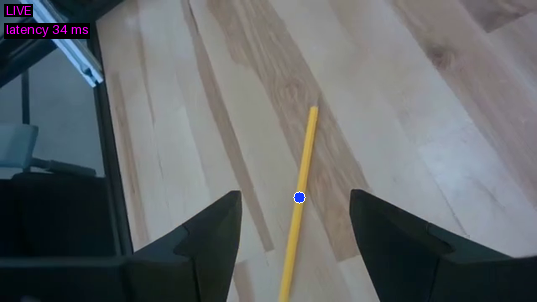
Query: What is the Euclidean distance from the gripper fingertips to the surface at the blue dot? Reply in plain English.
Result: Roughly 4.5 in.
